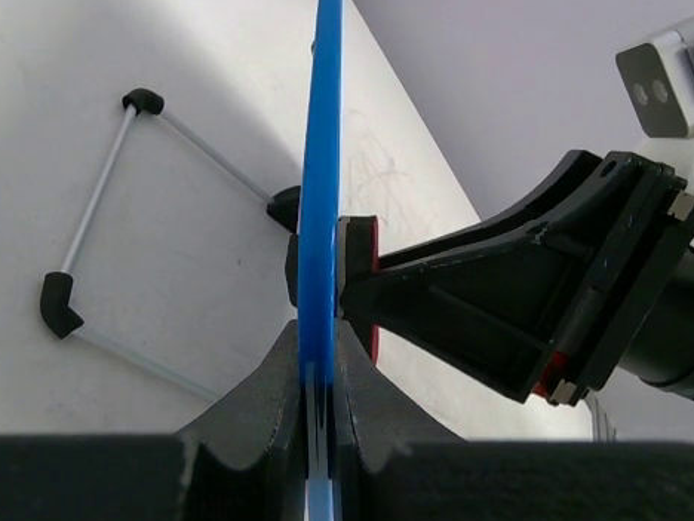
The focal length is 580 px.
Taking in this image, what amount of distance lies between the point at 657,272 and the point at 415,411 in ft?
0.510

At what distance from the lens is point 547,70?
753mm

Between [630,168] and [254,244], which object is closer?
[630,168]

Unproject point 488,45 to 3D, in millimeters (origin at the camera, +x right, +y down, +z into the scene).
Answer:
(184, -280, 765)

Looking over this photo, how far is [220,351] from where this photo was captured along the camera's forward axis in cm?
29.1

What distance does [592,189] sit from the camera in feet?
0.713

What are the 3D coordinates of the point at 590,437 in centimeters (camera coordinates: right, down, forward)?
(32.1, 23.3, 77.3)

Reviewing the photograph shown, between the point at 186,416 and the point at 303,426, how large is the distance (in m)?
0.172

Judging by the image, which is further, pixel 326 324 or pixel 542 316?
pixel 542 316

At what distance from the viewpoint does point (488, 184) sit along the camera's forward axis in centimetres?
82.6

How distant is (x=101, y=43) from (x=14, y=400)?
210 millimetres

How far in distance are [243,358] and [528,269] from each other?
15.4 centimetres

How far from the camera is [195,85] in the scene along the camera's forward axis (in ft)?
1.235

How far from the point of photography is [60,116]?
0.272 metres

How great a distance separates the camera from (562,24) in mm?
730

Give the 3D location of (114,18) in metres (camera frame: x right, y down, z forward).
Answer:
(-0.138, -0.143, 0.339)

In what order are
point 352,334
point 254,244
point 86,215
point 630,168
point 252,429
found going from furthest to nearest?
point 254,244 > point 86,215 > point 630,168 > point 352,334 > point 252,429

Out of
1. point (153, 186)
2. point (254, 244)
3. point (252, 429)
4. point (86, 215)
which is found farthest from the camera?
point (254, 244)

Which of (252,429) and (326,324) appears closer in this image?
(252,429)

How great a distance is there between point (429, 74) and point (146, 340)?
65.1 centimetres

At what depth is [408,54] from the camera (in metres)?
0.803

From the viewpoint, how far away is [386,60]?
30.41 inches
